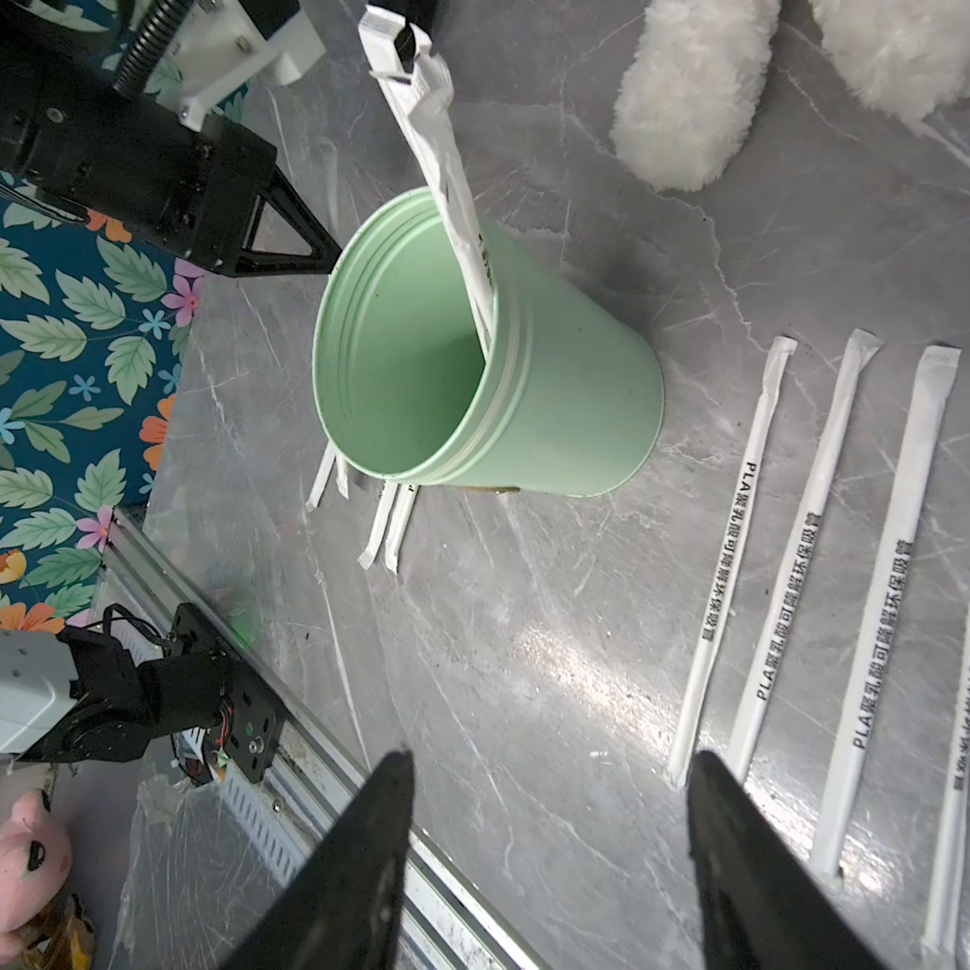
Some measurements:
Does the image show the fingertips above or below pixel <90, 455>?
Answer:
Below
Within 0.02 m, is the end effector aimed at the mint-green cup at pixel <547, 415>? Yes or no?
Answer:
Yes
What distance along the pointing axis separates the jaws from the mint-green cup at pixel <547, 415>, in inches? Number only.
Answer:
5.8
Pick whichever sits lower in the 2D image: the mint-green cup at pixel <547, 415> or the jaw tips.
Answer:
The jaw tips
